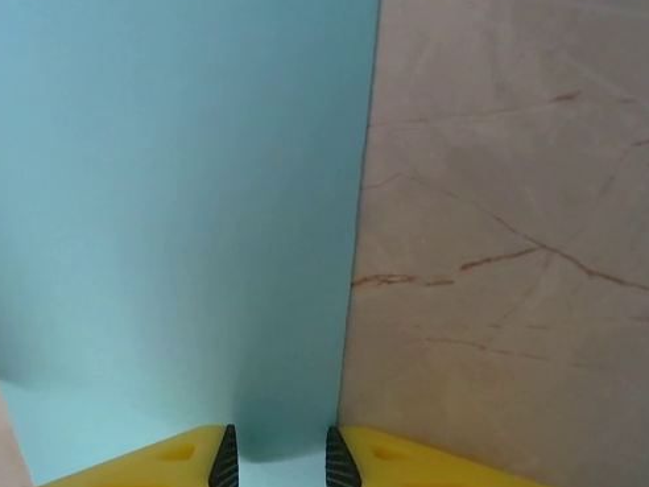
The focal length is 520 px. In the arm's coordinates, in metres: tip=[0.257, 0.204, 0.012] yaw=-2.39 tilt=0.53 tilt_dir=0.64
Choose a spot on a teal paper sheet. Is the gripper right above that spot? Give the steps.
Teal paper sheet: pixel (137, 108)
Where the gripper would land: (292, 439)
Offset right in the image ≈ -0.028 m
Offset up in the image ≈ 0.058 m
Image right, in the arm's axes = (cos(yaw), sin(yaw)) = (cos(-2.39), sin(-2.39)) = (-0.731, -0.683)
Image up, in the arm's axes = (-sin(yaw), cos(yaw)) = (0.683, -0.731)
Move = offset right * image right + offset up * image up = -0.028 * (-0.731, -0.683) + 0.058 * (0.683, -0.731) = (0.060, -0.023) m
New position = tip + move = (0.257, 0.204) + (0.060, -0.023) = (0.317, 0.181) m
Distance to move = sqrt(0.060^2 + (-0.023)^2) = 0.064 m
Lined up (within 0.02 m)? 0.064 >= 0.02, so no
